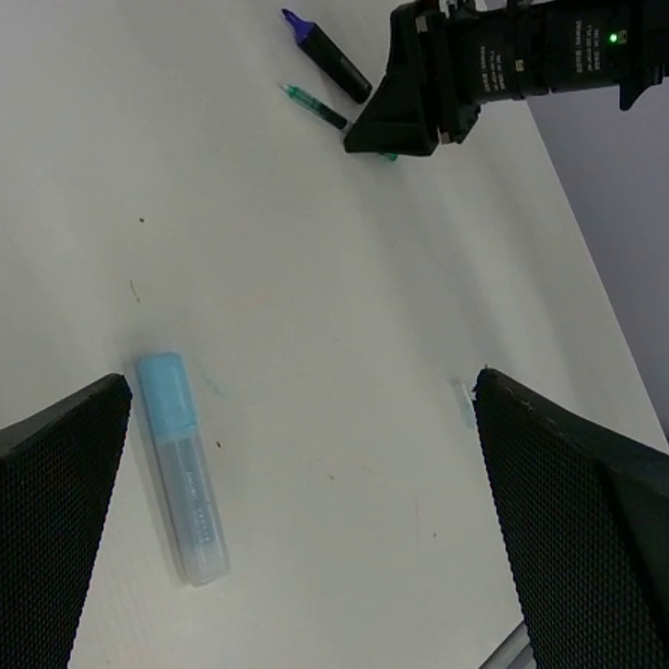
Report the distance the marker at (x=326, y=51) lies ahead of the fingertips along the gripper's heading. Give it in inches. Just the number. 15.3
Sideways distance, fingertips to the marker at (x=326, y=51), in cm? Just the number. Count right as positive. 2.1
